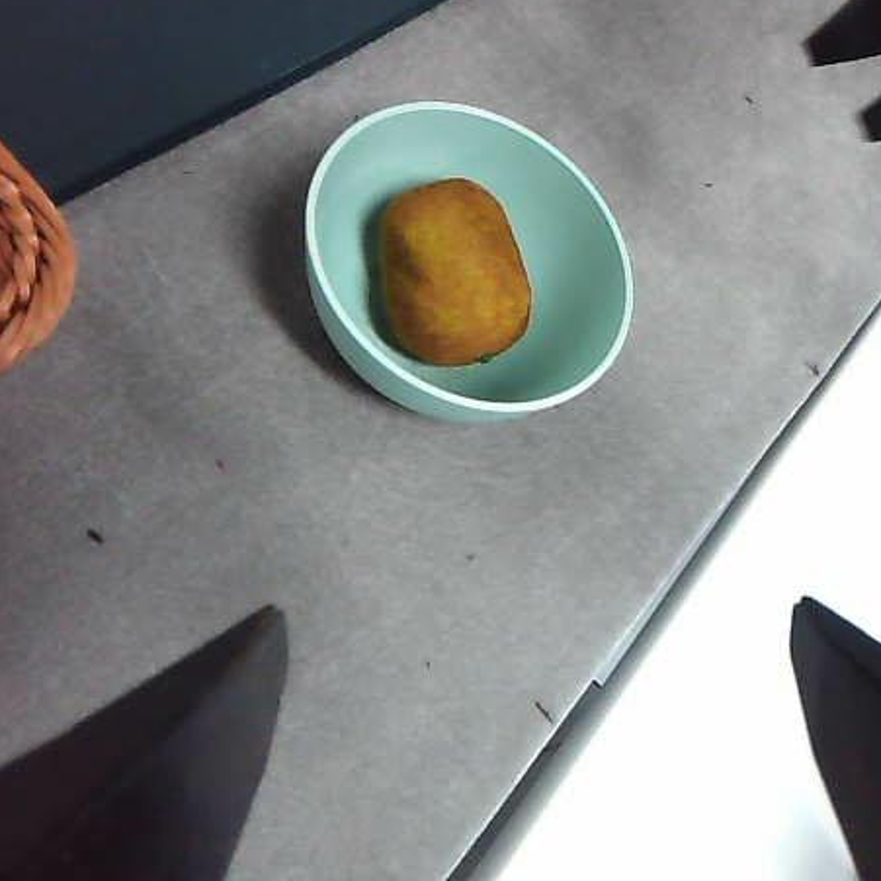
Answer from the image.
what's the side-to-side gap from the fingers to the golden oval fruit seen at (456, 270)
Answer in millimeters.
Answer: 31 mm to the left, more or less.
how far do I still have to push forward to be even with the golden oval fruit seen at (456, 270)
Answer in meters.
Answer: 0.206 m more.
